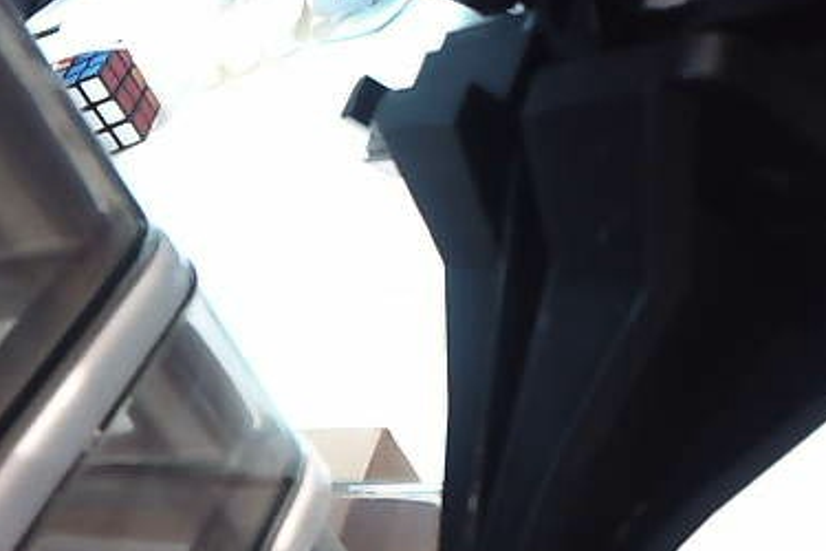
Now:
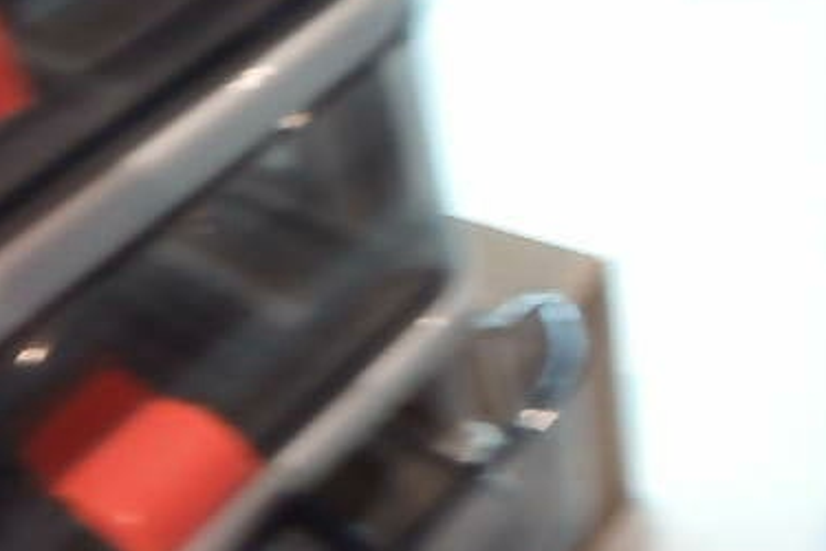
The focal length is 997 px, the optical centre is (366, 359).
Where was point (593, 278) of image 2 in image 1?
[387, 441]
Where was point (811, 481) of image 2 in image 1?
hidden
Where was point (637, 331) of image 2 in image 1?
hidden
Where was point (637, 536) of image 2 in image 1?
out of view
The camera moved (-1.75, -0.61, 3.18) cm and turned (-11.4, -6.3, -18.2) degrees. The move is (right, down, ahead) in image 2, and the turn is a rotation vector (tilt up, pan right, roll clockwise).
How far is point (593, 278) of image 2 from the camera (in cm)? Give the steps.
Match in image 1: (387, 441)
Lens distortion: small
With the camera's turn undone = (387, 441) rotated by (11.4, 6.3, 18.2) degrees = (501, 265)
Disparity in x = 501 - 593 = -92 px
Pixels from centre = 501 - 366 = 135 px
Depth = (focal length * move right - pixels from centre * move ahead) / disparity = (997 * (-1.75) - 135 * 3.18) / (-92) = (-1744.75 - 429.3) / (-92) = -2174.05 / (-92) = 23.6 cm
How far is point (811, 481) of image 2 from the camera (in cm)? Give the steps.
Match in image 1: hidden, so can't triangulate
Depth by eye ~ 28.0 cm
